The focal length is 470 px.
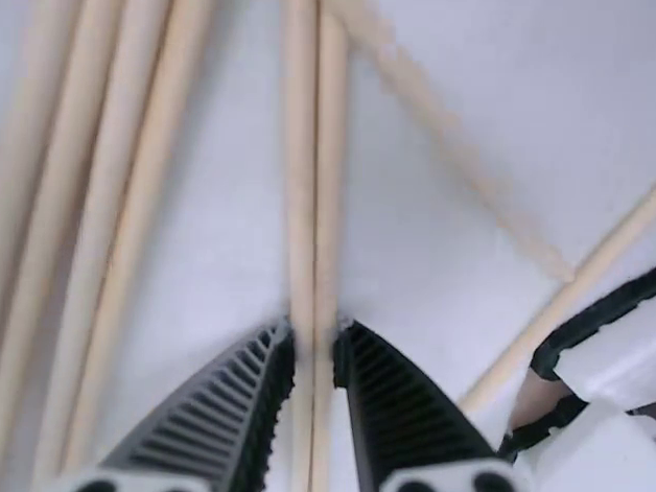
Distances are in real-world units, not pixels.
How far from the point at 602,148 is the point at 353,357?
8.7 centimetres

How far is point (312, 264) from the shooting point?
4.79 inches

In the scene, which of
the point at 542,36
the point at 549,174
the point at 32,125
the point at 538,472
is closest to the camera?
the point at 32,125

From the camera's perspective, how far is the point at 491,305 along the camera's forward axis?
0.501 ft

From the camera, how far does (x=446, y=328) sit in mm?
152

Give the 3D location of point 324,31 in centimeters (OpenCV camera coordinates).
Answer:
(-0.1, -4.2, 9.3)

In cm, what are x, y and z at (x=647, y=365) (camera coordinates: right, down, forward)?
(10.3, 3.8, 15.6)

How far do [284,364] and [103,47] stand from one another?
79 mm

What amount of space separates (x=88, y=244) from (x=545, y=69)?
10.8 centimetres

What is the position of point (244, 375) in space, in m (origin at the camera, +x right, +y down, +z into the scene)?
(-0.019, 0.029, 0.107)

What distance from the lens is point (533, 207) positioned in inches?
5.29

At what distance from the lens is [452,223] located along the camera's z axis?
0.423ft

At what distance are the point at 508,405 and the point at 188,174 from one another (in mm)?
150

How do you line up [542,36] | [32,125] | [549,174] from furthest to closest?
[549,174]
[542,36]
[32,125]

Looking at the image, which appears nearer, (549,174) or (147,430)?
(147,430)

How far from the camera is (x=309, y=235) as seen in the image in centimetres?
11.7

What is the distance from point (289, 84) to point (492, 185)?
0.201ft

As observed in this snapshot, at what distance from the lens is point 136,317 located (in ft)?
0.38

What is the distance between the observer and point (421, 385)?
0.10m

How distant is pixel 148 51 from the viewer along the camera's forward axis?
0.272ft

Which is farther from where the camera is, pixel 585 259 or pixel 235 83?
pixel 585 259

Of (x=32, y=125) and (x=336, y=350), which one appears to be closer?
(x=32, y=125)
